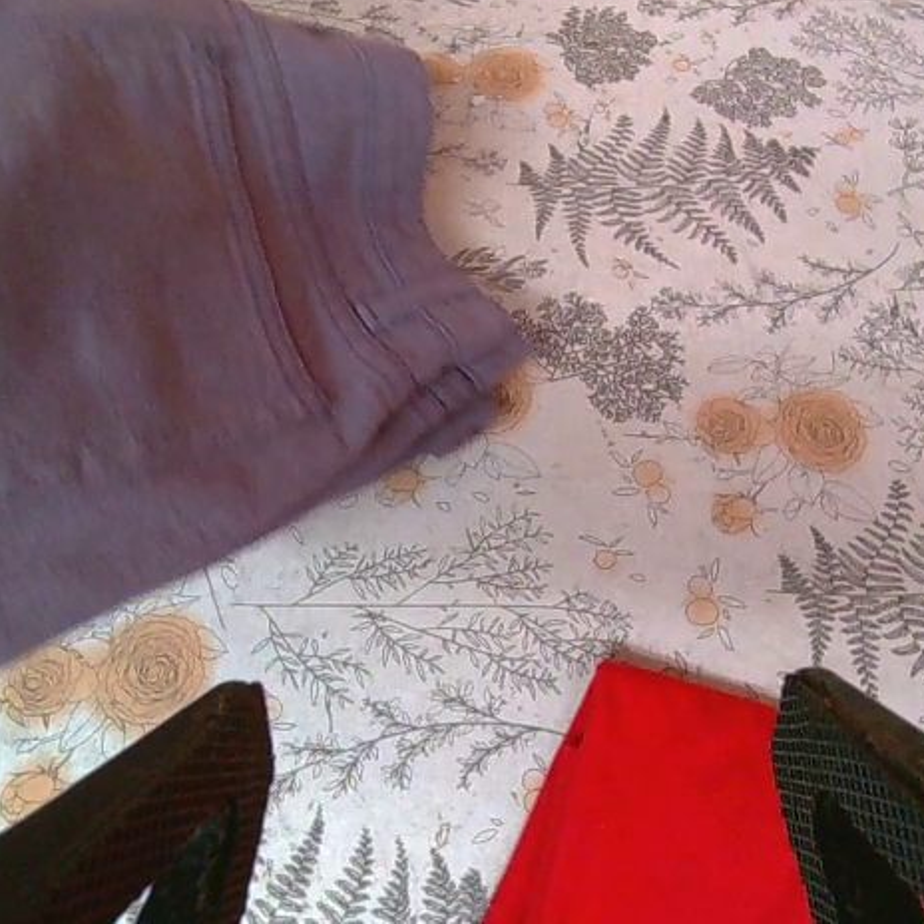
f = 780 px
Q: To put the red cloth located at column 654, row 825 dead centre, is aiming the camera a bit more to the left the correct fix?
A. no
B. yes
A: A
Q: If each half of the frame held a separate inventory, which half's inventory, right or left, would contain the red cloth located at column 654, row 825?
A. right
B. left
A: A
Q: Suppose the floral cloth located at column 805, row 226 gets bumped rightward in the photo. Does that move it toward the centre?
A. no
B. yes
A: A
